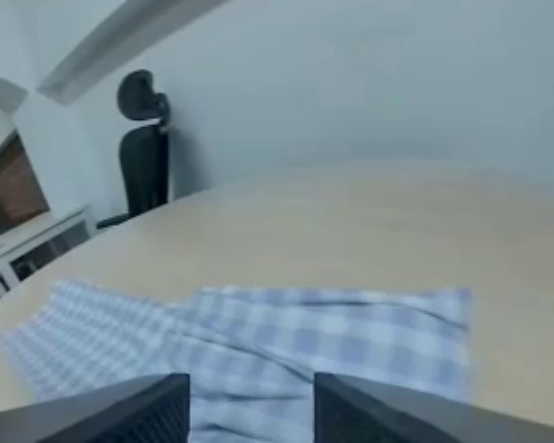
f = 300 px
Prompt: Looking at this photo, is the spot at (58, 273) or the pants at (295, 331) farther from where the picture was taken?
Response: The spot at (58, 273)

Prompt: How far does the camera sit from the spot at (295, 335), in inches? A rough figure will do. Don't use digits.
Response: Eight inches

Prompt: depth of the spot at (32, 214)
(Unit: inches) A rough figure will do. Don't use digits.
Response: Ninety-two inches

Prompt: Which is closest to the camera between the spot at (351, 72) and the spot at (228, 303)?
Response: The spot at (228, 303)

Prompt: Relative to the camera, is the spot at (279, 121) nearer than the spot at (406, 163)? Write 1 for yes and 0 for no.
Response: 0

